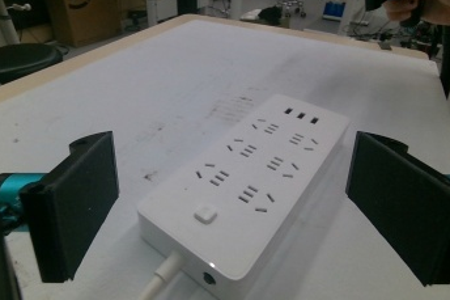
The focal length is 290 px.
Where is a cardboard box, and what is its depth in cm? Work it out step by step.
Position in the image: (86, 11)
Endpoints: (52, 20), (116, 4)
Apparent size = sqrt((116 - 52)**2 + (20 - 4)**2) = 66 px
Real size ~ 57.8 cm
Depth = focal length * real size / apparent size = 290 * 57.8 / 66 = 254.0 cm
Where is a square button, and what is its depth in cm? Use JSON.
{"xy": [206, 216], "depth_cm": 18.5}
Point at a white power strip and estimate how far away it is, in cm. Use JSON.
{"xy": [250, 182], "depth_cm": 21.3}
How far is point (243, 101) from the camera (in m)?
0.371
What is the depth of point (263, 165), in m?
0.229
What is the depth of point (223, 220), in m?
0.185
